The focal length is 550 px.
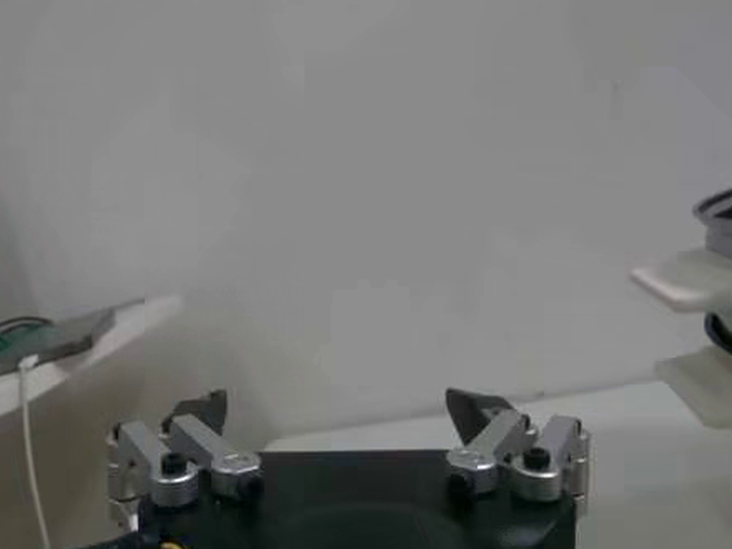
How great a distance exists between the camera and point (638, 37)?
0.593 metres

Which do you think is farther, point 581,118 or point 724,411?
point 581,118

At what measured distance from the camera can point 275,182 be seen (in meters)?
0.664

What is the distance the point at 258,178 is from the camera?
666 millimetres

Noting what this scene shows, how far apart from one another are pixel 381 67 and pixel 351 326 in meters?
0.308

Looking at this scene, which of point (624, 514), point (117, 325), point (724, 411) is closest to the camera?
point (724, 411)

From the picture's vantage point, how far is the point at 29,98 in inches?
27.32

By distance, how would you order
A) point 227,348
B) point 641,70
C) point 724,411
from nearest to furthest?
point 724,411 → point 641,70 → point 227,348

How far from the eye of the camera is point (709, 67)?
0.589 metres

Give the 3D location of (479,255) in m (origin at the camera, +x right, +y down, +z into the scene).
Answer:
(0.129, -0.022, 0.648)

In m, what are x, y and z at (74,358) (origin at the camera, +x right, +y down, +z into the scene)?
(-0.216, 0.062, 0.383)

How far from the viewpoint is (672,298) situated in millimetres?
282

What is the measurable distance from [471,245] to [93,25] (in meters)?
0.552

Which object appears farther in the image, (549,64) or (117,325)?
(549,64)

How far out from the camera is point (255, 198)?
0.671m

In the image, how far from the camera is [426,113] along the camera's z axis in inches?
24.83

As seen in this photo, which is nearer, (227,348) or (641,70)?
(641,70)

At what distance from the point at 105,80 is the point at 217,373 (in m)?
0.410

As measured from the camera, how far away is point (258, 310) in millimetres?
692

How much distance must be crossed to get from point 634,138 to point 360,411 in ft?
1.442

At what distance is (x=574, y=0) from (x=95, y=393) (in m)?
0.772

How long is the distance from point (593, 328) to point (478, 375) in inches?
5.44

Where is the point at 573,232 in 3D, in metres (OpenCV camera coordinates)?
(0.228, -0.047, 0.632)
